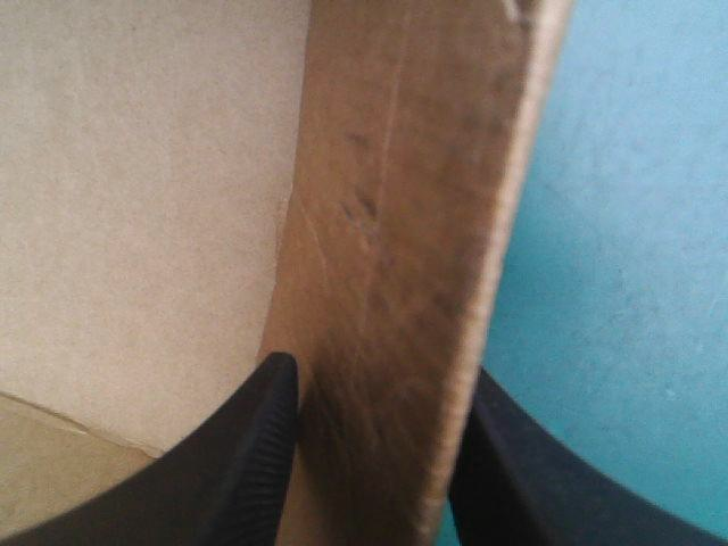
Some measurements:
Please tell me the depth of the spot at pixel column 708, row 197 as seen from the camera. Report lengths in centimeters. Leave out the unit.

16.4

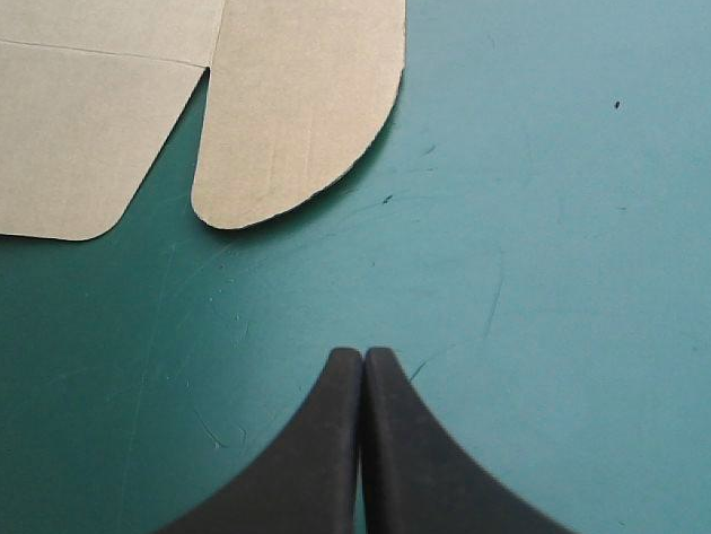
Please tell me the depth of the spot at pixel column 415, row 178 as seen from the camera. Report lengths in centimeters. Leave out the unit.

26.2

